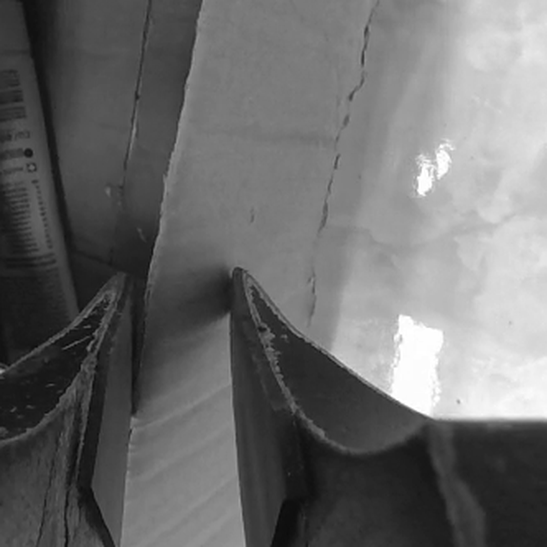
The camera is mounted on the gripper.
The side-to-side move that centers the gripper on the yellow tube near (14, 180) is 6.0 cm to the left.
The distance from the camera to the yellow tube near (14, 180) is 22.0 cm.
